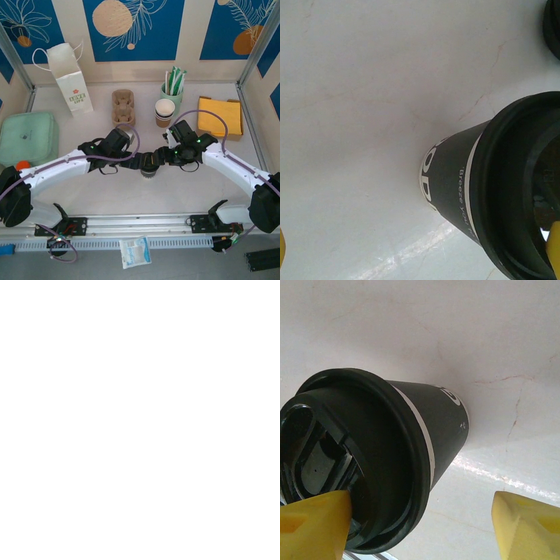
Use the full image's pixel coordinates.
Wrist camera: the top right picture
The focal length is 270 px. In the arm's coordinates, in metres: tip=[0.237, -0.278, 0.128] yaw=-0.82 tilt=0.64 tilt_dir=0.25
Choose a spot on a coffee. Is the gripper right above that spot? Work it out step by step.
Coffee: at (518, 192)
Going straight down, the gripper lands at: (365, 199)
Offset right in the picture ~ 0.036 m
Offset up in the picture ~ 0.015 m
Picture right, in the arm's axes = (cos(yaw), sin(yaw)) = (cos(-0.82), sin(-0.82)) = (0.682, -0.731)
Picture up, in the arm's axes = (-sin(yaw), cos(yaw)) = (0.731, 0.682)
Move = offset right * picture right + offset up * picture up = 0.036 * (0.682, -0.731) + 0.015 * (0.731, 0.682) = (0.036, -0.016) m
New position = tip + move = (0.237, -0.278) + (0.036, -0.016) = (0.273, -0.294) m
Length of the move = sqrt(0.036**2 + (-0.016)**2) = 0.039 m
Lined up (within 0.02 m)? 0.039 >= 0.02, so no
